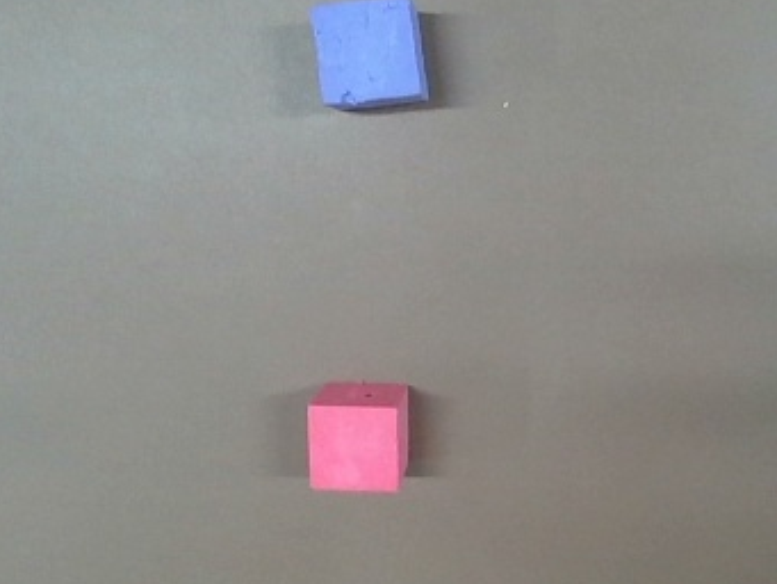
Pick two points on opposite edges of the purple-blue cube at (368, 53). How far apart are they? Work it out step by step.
Actual size ≈ 6.7 cm
Opposite edges: (315, 59), (424, 48)
Apparent size = √((424 − 315)² + (59 − 48)²) = 110 px
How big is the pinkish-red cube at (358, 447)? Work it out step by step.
Actual size ≈ 7.4 cm
Opposite edges: (358, 384), (358, 491)
Apparent size = 491 − 384 = 107 px
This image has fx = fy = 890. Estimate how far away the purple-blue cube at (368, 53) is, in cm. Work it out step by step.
Depth = focal length × actual size / apparent size = 890 × 6.7 / 110 = 54.2 cm
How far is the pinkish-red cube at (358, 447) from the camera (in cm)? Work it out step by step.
Depth = focal length × actual size / apparent size = 890 × 7.4 / 107 = 61.6 cm
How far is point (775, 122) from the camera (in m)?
0.596
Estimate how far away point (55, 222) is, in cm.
61.7
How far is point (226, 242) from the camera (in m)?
0.619
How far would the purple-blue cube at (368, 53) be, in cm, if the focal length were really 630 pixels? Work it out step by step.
Depth = focal length × actual size / apparent size = 630 × 6.7 / 110 = 38.4 cm
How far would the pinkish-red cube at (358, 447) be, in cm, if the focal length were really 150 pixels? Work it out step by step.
Depth = focal length × actual size / apparent size = 150 × 7.4 / 107 = 10.4 cm
